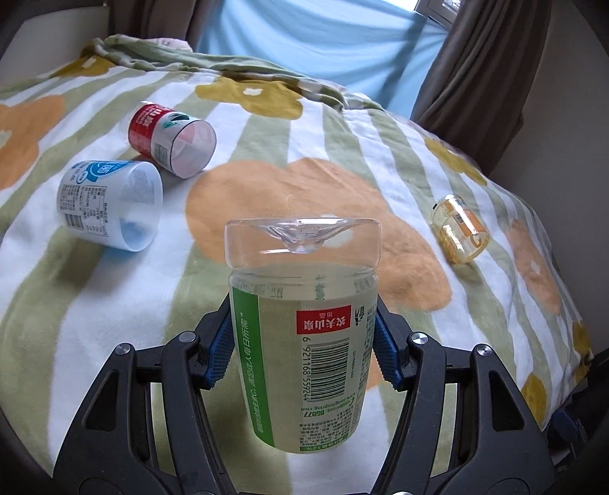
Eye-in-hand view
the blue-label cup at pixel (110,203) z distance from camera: 10 centimetres
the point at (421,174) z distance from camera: 40 centimetres
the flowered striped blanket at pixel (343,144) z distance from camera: 37 centimetres
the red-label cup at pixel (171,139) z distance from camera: 17 centimetres
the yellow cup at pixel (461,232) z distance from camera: 25 centimetres
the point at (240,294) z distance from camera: 8 centimetres
